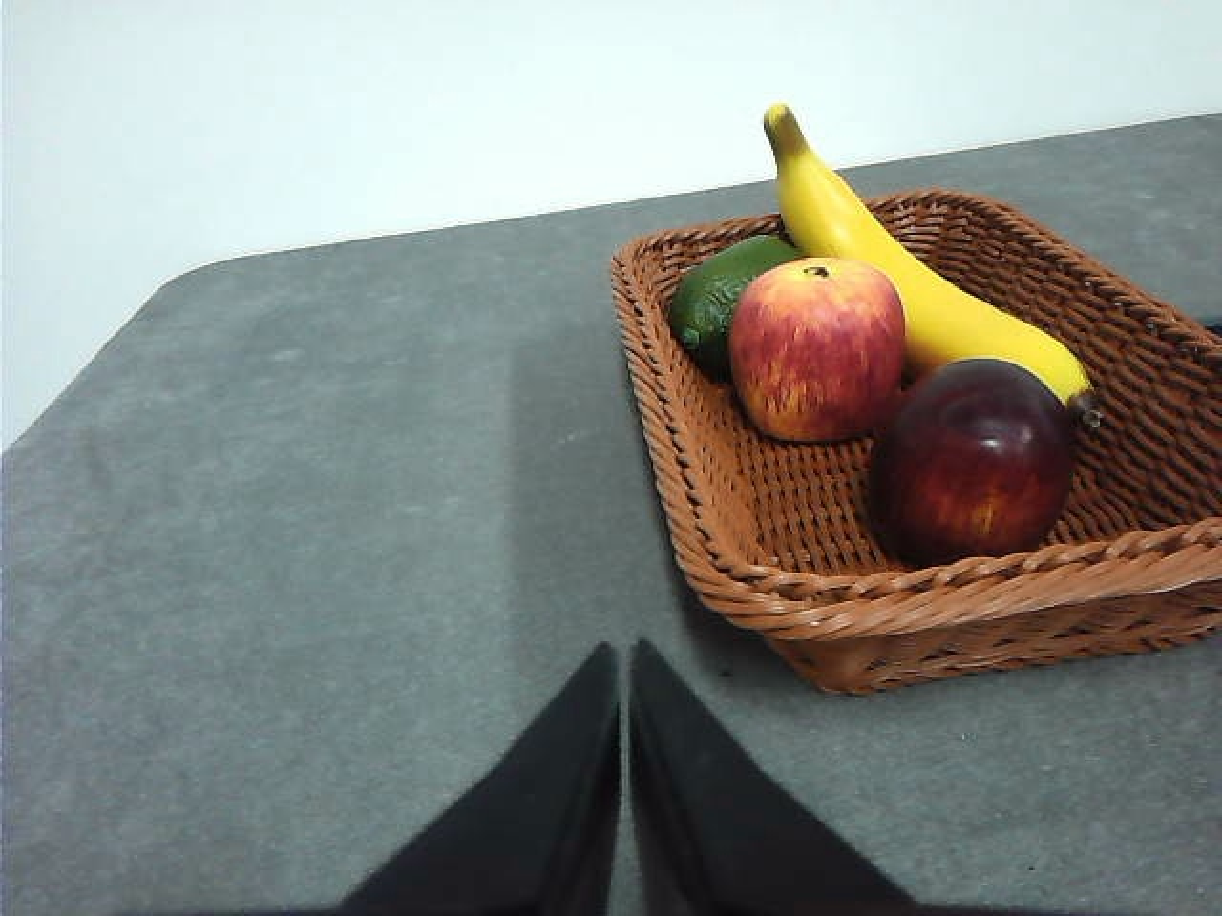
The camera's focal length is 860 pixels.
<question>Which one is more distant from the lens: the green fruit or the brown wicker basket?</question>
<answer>the green fruit</answer>
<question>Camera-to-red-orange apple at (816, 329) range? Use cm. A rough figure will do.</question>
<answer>32 centimeters</answer>
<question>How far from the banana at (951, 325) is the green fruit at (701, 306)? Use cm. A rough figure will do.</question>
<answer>10 centimeters</answer>
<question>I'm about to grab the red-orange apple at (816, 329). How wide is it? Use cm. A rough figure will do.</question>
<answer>7 centimeters</answer>
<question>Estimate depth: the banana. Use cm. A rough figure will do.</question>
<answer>35 centimeters</answer>
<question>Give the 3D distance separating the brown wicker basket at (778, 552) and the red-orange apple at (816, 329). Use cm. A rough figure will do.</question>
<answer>8 centimeters</answer>
